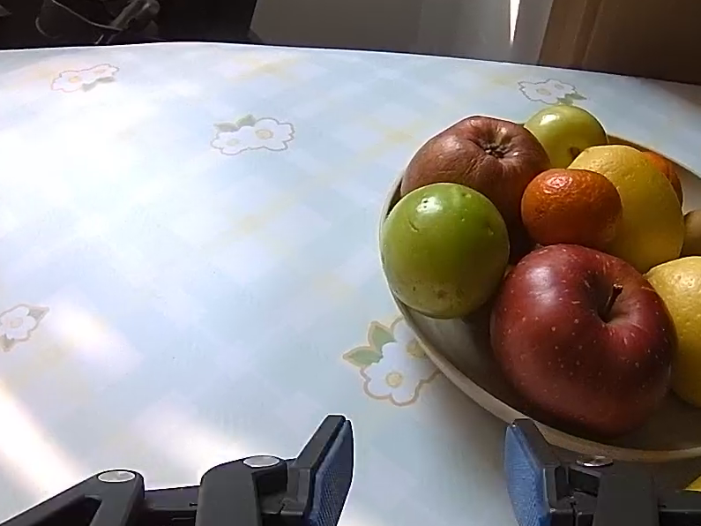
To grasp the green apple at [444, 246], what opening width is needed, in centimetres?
roughly 4.4cm
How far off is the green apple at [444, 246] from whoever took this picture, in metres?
Around 0.214m.
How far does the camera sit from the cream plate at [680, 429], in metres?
Estimated at 0.238m.
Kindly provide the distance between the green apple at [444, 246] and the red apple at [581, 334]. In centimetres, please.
It's about 5.2cm.
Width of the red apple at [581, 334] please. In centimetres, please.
Probably around 6.2cm.
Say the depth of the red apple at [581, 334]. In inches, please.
Somewhere near 7.8in.
